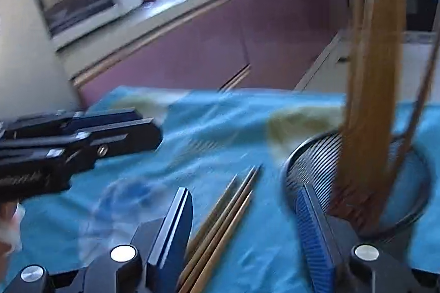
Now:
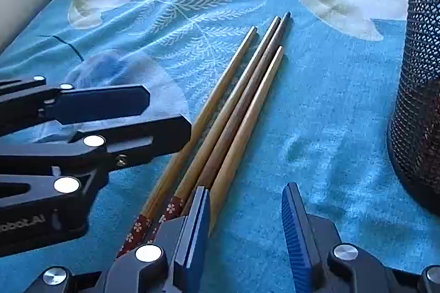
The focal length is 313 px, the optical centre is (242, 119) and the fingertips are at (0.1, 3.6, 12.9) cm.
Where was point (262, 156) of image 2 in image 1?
[229, 261]
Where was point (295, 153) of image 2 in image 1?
[248, 261]
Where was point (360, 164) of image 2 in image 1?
[283, 269]
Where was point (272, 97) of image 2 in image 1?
[240, 226]
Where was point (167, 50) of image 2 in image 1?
[178, 183]
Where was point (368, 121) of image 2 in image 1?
[292, 243]
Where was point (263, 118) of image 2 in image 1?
[233, 239]
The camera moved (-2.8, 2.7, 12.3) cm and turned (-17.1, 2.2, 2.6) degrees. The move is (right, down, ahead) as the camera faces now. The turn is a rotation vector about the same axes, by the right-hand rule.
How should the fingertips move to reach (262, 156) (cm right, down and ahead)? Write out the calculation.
In image 1: (229, 261)
Lens distortion: large, but it mostly cancels out here
Corrected for the turn = (229, 261) rotated by (17.1, -2.2, -2.6) degrees = (222, 160)
Disparity in x = 222 - 262 = -40 px
Pixels from centre = 222 - 242 = -20 px
Depth = (focal length * move right - pixels from centre * move ahead) / disparity = (313 * (-2.8) - (-20) * 12.3) / (-40) = (-876.4 - (-246)) / (-40) = -630.4 / (-40) = 15.8 cm
Right of the camera = (x - centre x) * depth / focal length = (262 - 242) * 15.8 / 313 = 1.0 cm
Down from the camera = (y - centre y) * depth / focal length = (156 - 119) * 15.8 / 313 = 1.9 cm
From the fingertips = (right, down, depth) - fingertips = (1.0, 1.9, 15.8) - (0.1, 3.6, 12.9) = (0.9, -1.7, 2.9) cm
Between the fingers? no
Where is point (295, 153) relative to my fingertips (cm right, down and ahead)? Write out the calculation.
In image 1: (248, 261)
Lens distortion: large, but it mostly cancels out here
Corrected for the turn = (248, 261) rotated by (17.1, -2.2, -2.6) degrees = (240, 159)
Disparity in x = 240 - 295 = -55 px
Pixels from centre = 240 - 242 = -2 px
Depth = (focal length * move right - pixels from centre * move ahead) / disparity = (313 * (-2.8) - (-2) * 12.3) / (-55) = (-876.4 - (-24.6)) / (-55) = -851.8 / (-55) = 15.5 cm
Right of the camera = (x - centre x) * depth / focal length = (295 - 242) * 15.5 / 313 = 2.6 cm
Down from the camera = (y - centre y) * depth / focal length = (153 - 119) * 15.5 / 313 = 1.7 cm
From the fingertips = (right, down, depth) - fingertips = (2.6, 1.7, 15.5) - (0.1, 3.6, 12.9) = (2.5, -1.9, 2.6) cm
Between the fingers? no
